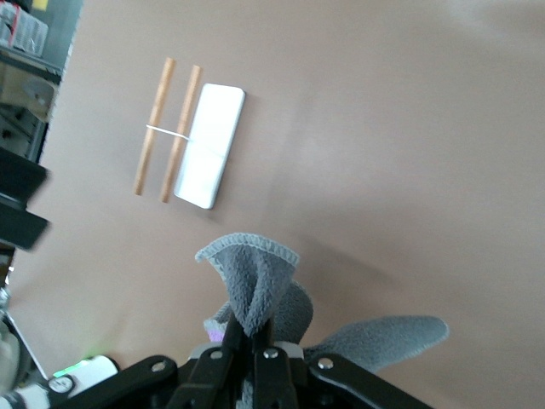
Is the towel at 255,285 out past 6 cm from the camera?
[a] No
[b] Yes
[b]
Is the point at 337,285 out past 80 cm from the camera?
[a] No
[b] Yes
[a]
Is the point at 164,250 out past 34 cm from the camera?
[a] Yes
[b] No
[a]
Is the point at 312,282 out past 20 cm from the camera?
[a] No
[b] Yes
[b]
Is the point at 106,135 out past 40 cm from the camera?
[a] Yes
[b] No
[a]
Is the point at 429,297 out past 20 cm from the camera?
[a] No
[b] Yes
[b]
